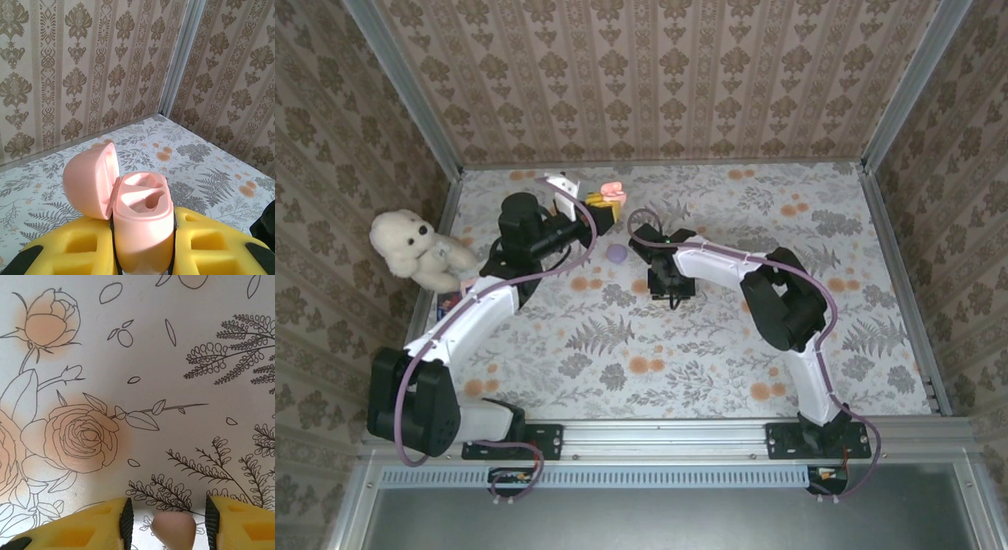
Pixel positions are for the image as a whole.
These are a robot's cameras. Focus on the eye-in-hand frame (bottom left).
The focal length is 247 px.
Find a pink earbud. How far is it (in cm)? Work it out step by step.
Location: (174, 529)
Opposite edges: (157, 538), (194, 538)
Apparent span = 194 - 157 = 37 px
Actual span ≈ 1.4 cm
Distance = focal length × actual span / apparent span = 247 × 1.4 / 37 = 9.3 cm
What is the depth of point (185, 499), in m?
0.093
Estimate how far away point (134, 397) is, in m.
0.083
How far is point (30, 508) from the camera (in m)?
0.094
